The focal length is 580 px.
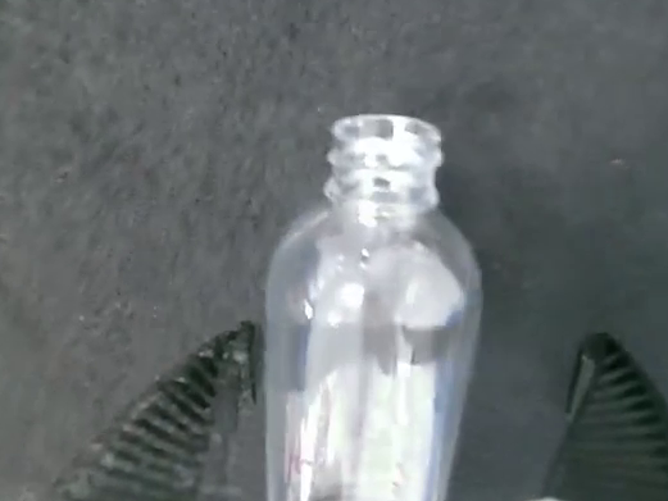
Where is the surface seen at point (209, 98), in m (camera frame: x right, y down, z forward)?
(-0.026, -0.032, 0.122)

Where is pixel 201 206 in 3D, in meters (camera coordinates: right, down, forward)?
(-0.030, -0.010, 0.132)

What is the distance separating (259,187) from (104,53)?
42 mm

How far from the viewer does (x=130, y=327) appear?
0.479ft

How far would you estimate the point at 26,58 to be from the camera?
11.8 centimetres

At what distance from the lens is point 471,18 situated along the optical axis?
117mm

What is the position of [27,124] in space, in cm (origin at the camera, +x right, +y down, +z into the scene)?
(-6.6, -2.7, 12.3)

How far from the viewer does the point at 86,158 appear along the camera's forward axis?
12.7 centimetres

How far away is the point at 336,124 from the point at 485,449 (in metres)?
0.10

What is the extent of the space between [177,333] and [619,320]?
11.1 centimetres

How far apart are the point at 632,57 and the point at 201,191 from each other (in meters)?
0.09

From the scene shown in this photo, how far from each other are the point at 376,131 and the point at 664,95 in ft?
0.20

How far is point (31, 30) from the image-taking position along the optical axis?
115 mm

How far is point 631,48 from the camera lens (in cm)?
12.1

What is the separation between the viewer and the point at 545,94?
0.12 meters

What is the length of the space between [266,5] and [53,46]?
0.144 ft

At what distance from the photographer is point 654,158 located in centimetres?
13.0

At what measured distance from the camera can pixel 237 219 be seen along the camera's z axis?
0.13m
